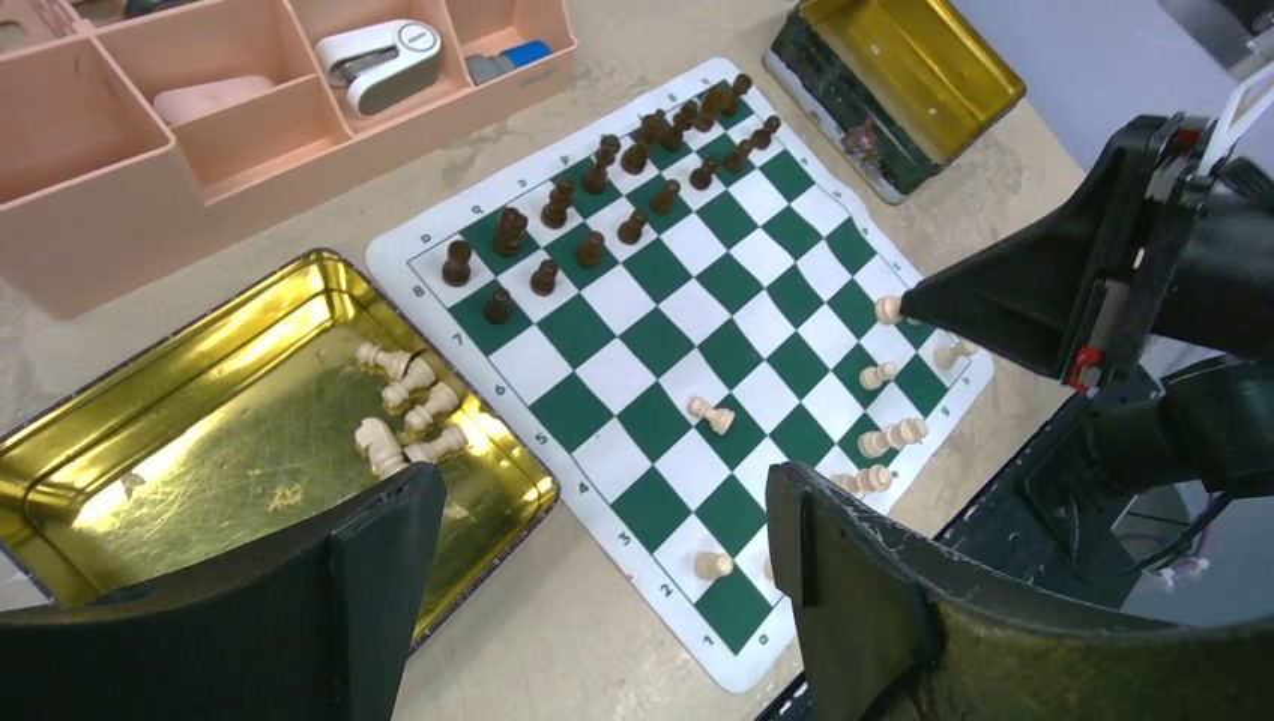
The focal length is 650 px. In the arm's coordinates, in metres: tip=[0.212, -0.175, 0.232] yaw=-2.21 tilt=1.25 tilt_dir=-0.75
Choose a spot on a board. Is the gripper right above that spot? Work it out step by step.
Board: at (718, 311)
Spot straight below the gripper: (511, 558)
Error right in the picture ~ 0.130 m
Error up in the picture ~ 0.170 m
Picture right, in the arm's axes = (cos(yaw), sin(yaw)) = (cos(-2.21), sin(-2.21)) = (-0.597, -0.803)
Picture up, in the arm's axes = (-sin(yaw), cos(yaw)) = (0.803, -0.597)
Move = error right * picture right + error up * picture up = 0.130 * (-0.597, -0.803) + 0.170 * (0.803, -0.597) = (0.059, -0.206) m
Goal = tip + move = (0.212, -0.175) + (0.059, -0.206) = (0.271, -0.381) m
Distance to move = sqrt(0.059**2 + (-0.206)**2) = 0.214 m
Lined up (within 0.02 m)? 0.214 >= 0.02, so no
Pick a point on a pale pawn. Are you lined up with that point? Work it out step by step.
Pale pawn: at (443, 401)
Spot straight below the gripper: (511, 558)
Error right in the picture ~ -0.038 m
Error up in the picture ~ 0.081 m
Picture right, in the arm's axes = (cos(yaw), sin(yaw)) = (cos(-2.21), sin(-2.21)) = (-0.597, -0.803)
Picture up, in the arm's axes = (-sin(yaw), cos(yaw)) = (0.803, -0.597)
Move = error right * picture right + error up * picture up = -0.038 * (-0.597, -0.803) + 0.081 * (0.803, -0.597) = (0.088, -0.018) m
Goal = tip + move = (0.212, -0.175) + (0.088, -0.018) = (0.300, -0.193) m
Distance to move = sqrt(0.088**2 + (-0.018)**2) = 0.090 m
Lined up (within 0.02 m)? 0.090 >= 0.02, so no
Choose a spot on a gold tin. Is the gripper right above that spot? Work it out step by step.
Gold tin: at (193, 454)
Spot straight below the gripper: (511, 558)
Error right in the picture ~ -0.151 m
Error up in the picture ~ 0.047 m
Picture right, in the arm's axes = (cos(yaw), sin(yaw)) = (cos(-2.21), sin(-2.21)) = (-0.597, -0.803)
Picture up, in the arm's axes = (-sin(yaw), cos(yaw)) = (0.803, -0.597)
Move = error right * picture right + error up * picture up = -0.151 * (-0.597, -0.803) + 0.047 * (0.803, -0.597) = (0.128, 0.093) m
Goal = tip + move = (0.212, -0.175) + (0.128, 0.093) = (0.340, -0.082) m
Distance to move = sqrt(0.128**2 + 0.093**2) = 0.158 m
Lined up (within 0.02 m)? 0.158 >= 0.02, so no
